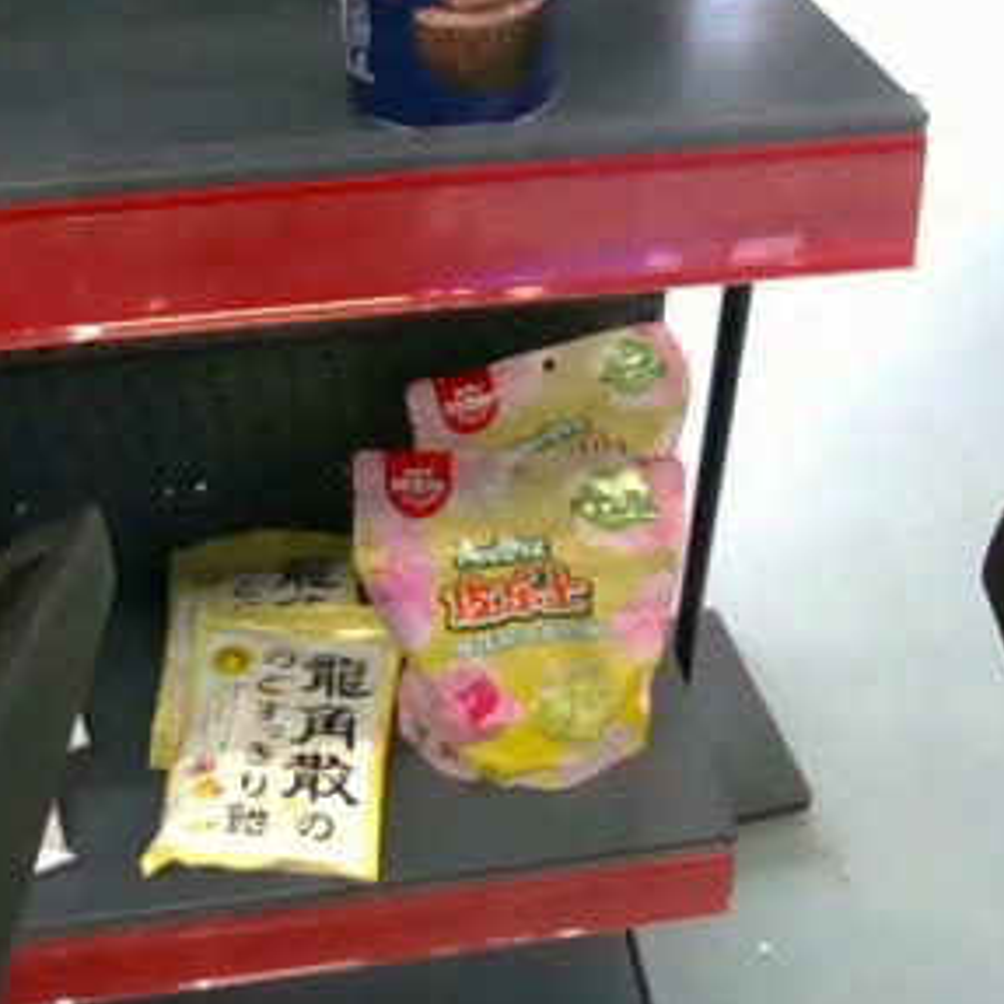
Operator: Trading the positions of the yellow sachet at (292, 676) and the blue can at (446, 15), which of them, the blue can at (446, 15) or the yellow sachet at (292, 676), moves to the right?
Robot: The yellow sachet
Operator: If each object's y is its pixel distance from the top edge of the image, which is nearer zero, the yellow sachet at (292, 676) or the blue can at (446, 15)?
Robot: The blue can
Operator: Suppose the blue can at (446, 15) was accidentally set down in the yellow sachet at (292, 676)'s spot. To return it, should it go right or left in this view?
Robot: Right
